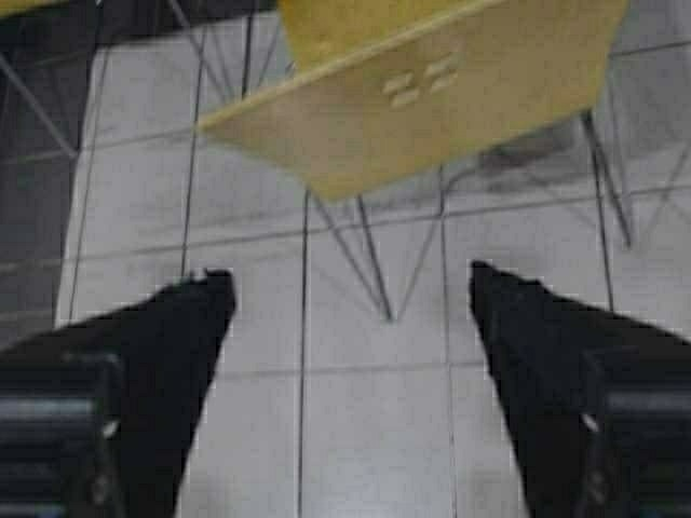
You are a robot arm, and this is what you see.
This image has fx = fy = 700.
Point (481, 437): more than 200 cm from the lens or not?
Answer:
No.
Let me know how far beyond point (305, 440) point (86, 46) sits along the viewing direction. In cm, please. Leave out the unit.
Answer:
45
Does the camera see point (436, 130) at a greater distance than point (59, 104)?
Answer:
No.
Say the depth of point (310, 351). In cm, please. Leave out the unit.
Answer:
130
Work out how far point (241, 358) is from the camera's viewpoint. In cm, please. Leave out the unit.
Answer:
134
